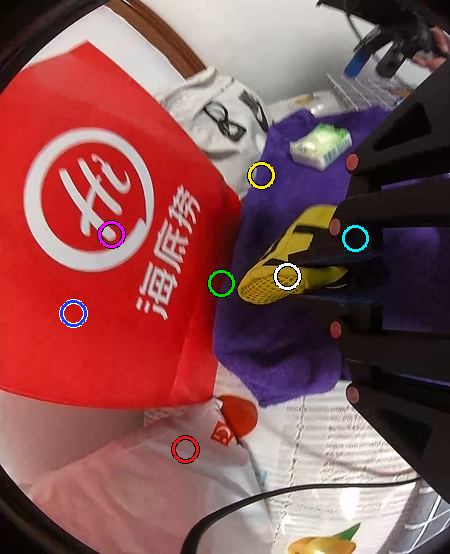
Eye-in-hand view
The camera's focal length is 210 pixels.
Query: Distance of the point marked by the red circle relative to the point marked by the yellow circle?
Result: Approx. 271 mm.
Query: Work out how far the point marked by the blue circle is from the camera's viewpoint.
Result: Approx. 79 mm.
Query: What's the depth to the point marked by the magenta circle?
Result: Approx. 99 mm.
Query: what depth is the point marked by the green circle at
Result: Approx. 187 mm.
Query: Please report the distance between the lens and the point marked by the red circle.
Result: Approx. 114 mm.
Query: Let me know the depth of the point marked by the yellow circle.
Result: Approx. 220 mm.
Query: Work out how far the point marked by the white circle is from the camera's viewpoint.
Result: Approx. 115 mm.
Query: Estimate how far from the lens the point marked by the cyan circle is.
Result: Approx. 69 mm.
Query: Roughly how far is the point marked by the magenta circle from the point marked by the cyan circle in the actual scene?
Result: Approx. 117 mm.
